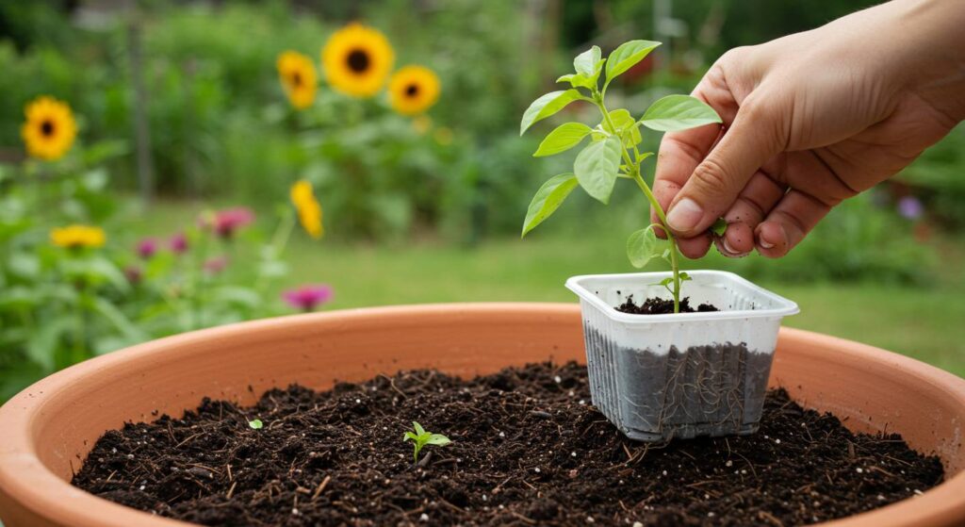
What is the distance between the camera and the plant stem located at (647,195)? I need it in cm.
About 51.9 centimeters from the camera.
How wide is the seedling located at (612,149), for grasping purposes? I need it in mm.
Looks like 77 millimeters.
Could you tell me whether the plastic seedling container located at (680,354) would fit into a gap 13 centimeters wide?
Yes
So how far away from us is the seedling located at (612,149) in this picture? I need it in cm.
About 48.5 centimeters.
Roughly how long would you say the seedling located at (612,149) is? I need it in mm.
I make the seedling located at (612,149) about 111 millimeters.
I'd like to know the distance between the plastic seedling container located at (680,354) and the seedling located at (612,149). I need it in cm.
The distance is about 9.2 centimeters.
